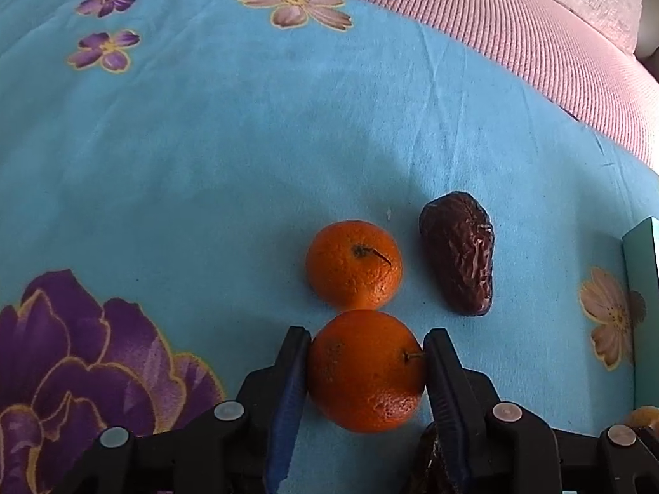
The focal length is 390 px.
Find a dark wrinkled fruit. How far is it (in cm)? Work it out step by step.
Location: (456, 230)
Opposite edges: (446, 195), (481, 314)
Span in pixels = √((481 - 446)² + (314 - 195)²) = 124 px
True span ≈ 5.4 cm
Distance from the camera = focal length · true span / span in pixels = 390 · 5.4 / 124 = 17.0 cm
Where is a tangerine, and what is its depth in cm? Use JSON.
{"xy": [364, 362], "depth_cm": 10.5}
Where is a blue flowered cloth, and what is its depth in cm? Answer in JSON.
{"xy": [96, 173], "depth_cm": 13.5}
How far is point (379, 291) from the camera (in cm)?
14.1
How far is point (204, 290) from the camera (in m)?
0.13
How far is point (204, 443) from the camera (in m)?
0.07
